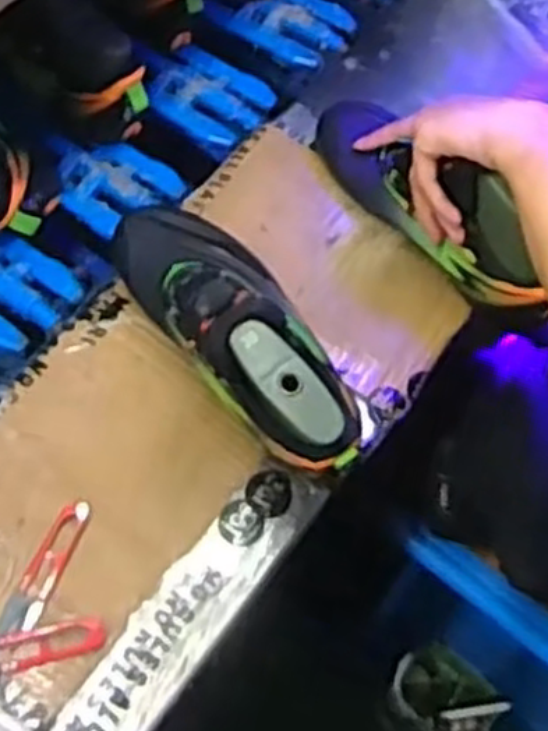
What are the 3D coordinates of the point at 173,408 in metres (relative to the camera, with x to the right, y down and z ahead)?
(-0.077, 0.030, 0.777)

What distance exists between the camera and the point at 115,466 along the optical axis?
745mm

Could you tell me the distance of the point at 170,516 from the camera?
0.733m

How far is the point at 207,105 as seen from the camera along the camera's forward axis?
958 mm

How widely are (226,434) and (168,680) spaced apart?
17.5 centimetres

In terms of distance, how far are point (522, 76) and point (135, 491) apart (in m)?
0.555

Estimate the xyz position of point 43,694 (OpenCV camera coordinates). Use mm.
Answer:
(-150, 208, 681)

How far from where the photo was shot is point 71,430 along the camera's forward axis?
756 millimetres

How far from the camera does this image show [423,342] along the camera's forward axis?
824 mm

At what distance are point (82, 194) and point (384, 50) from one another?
328 millimetres

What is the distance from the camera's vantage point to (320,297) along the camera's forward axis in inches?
32.73

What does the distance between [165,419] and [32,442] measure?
9.9 cm

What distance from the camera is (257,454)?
2.522 feet

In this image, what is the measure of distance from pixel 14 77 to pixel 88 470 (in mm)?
377

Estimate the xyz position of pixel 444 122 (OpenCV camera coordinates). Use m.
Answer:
(0.122, -0.176, 0.723)

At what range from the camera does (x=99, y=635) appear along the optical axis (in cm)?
69.5

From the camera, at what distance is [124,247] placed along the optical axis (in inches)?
30.88
